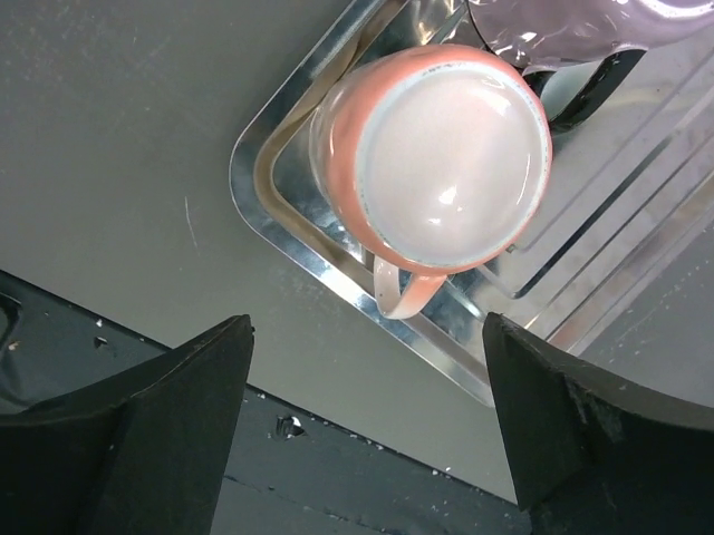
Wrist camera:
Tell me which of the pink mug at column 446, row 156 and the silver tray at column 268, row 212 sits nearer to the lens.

Closer: the pink mug

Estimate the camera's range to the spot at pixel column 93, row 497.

6.6 cm from the camera.

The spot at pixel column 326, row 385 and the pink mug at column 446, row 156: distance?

roughly 17.8 cm

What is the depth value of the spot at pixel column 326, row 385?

Looks like 27.6 cm.

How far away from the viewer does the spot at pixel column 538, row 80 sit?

The depth is 22.0 cm.

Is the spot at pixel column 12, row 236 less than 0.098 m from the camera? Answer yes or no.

No

